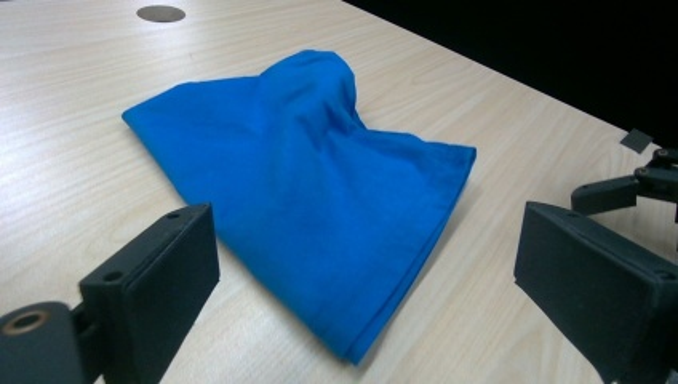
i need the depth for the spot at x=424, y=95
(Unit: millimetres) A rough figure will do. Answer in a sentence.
Along the camera's viewing axis, the spot at x=424, y=95 is 351 mm out.
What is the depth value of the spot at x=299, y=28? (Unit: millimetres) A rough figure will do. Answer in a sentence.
The depth of the spot at x=299, y=28 is 418 mm.
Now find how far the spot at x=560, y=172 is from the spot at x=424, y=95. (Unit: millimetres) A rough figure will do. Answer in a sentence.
The distance separating the spot at x=424, y=95 and the spot at x=560, y=172 is roughly 142 mm.
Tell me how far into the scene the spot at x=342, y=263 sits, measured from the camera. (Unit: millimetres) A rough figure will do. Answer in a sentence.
The depth of the spot at x=342, y=263 is 175 mm.
